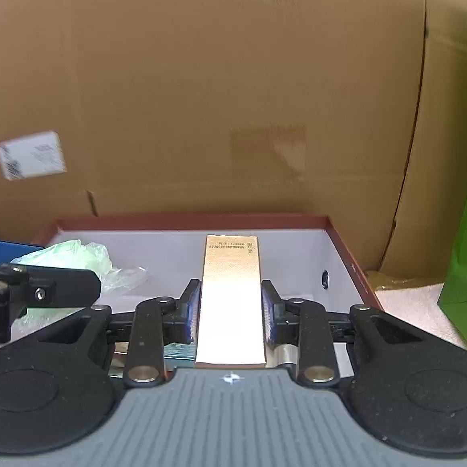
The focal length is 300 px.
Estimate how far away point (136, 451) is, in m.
0.04
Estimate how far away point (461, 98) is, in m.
0.28
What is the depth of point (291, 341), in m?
0.09
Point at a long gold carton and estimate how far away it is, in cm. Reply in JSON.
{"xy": [231, 299], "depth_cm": 11.7}
